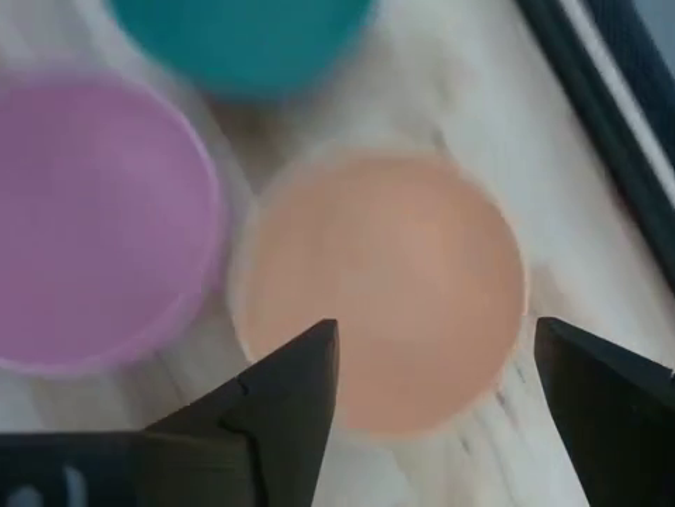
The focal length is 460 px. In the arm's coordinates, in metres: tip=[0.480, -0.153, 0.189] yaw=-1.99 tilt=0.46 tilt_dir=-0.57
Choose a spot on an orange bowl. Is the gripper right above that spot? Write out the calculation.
Orange bowl: pixel (380, 288)
Where the gripper would land: (387, 311)
Offset right in the image: about -0.005 m
Offset up in the image: about 0.016 m
Image right, in the arm's axes = (cos(yaw), sin(yaw)) = (cos(-1.99), sin(-1.99)) = (-0.407, -0.913)
Image up, in the arm's axes = (-sin(yaw), cos(yaw)) = (0.913, -0.407)
Move = offset right * image right + offset up * image up = -0.005 * (-0.407, -0.913) + 0.016 * (0.913, -0.407) = (0.017, -0.002) m
Target = tip + move = (0.480, -0.153) + (0.017, -0.002) = (0.497, -0.155) m
Length of the move = sqrt(0.017^2 + (-0.002)^2) = 0.017 m
Lined up (within 0.02 m)? 0.017 < 0.02, so yes
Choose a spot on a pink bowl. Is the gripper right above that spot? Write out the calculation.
Pink bowl: pixel (69, 218)
Where the gripper would land: (387, 311)
Offset right in the image: about -0.198 m
Offset up in the image: about 0.056 m
Image right, in the arm's axes = (cos(yaw), sin(yaw)) = (cos(-1.99), sin(-1.99)) = (-0.407, -0.913)
Image up, in the arm's axes = (-sin(yaw), cos(yaw)) = (0.913, -0.407)
Move = offset right * image right + offset up * image up = -0.198 * (-0.407, -0.913) + 0.056 * (0.913, -0.407) = (0.132, 0.158) m
Target = tip + move = (0.480, -0.153) + (0.132, 0.158) = (0.612, 0.005) m
Length of the move = sqrt(0.132^2 + 0.158^2) = 0.206 m
Lined up (within 0.02 m)? 0.206 >= 0.02, so no
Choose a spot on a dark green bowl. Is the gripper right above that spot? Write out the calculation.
Dark green bowl: pixel (246, 34)
Where the gripper would land: (387, 311)
Offset right in the image: about -0.097 m
Offset up in the image: about 0.186 m
Image right, in the arm's axes = (cos(yaw), sin(yaw)) = (cos(-1.99), sin(-1.99)) = (-0.407, -0.913)
Image up, in the arm's axes = (-sin(yaw), cos(yaw)) = (0.913, -0.407)
Move = offset right * image right + offset up * image up = -0.097 * (-0.407, -0.913) + 0.186 * (0.913, -0.407) = (0.209, 0.013) m
Target = tip + move = (0.480, -0.153) + (0.209, 0.013) = (0.689, -0.140) m
Length of the move = sqrt(0.209^2 + 0.013^2) = 0.209 m
Lined up (within 0.02 m)? 0.209 >= 0.02, so no
